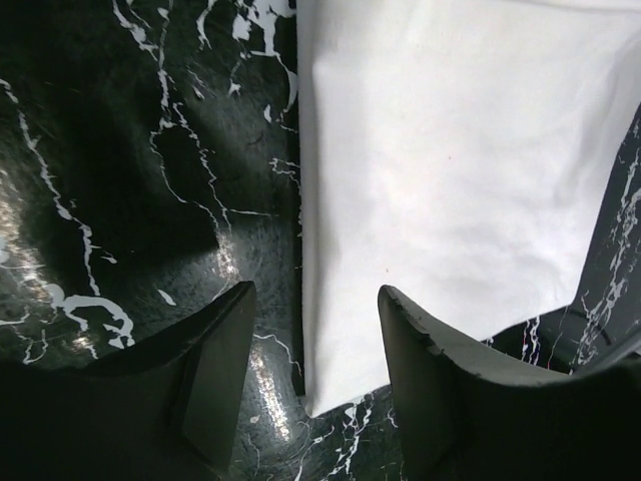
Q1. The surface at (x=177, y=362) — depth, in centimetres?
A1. That's 7.5 centimetres.

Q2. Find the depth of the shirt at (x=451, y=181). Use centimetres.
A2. I'd say 20.0 centimetres.

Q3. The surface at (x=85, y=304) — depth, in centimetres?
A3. 14.7 centimetres from the camera.

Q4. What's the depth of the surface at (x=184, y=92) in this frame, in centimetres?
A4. Maybe 13.6 centimetres.

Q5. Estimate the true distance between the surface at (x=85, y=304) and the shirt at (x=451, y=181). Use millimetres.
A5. Approximately 173 millimetres.

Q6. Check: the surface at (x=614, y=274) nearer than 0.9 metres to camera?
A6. Yes.

